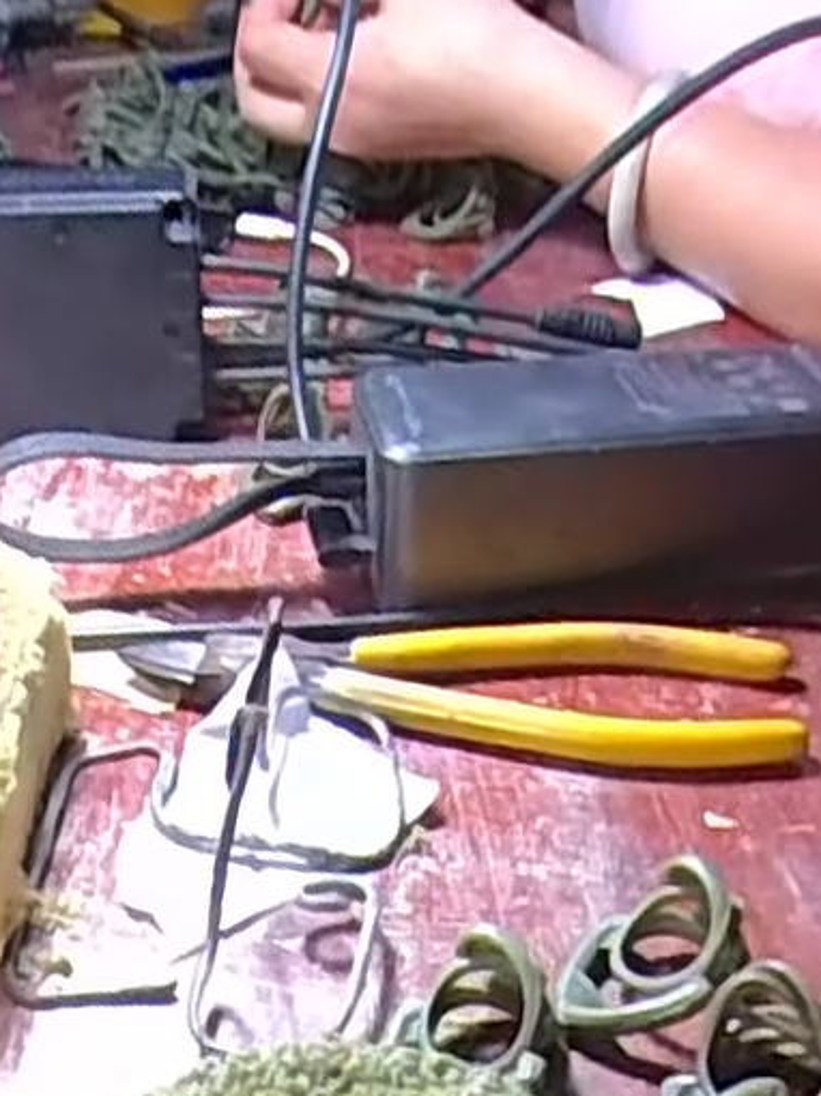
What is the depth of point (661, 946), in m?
0.257
